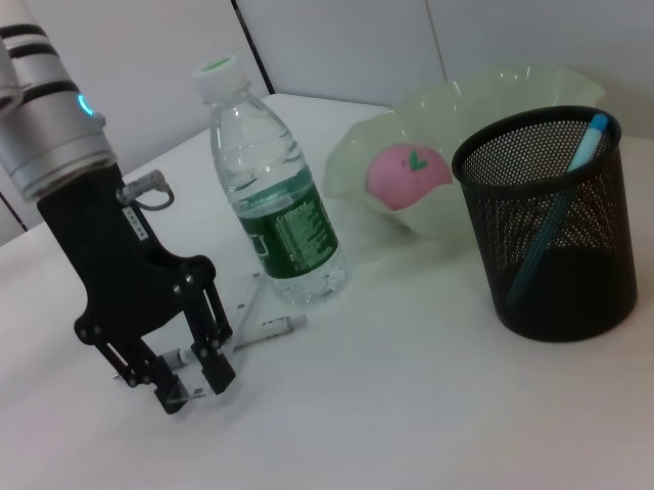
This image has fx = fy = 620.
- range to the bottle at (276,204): 16.1 inches
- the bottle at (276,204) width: 2.3 inches
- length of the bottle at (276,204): 7.0 inches
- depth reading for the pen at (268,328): 17.2 inches
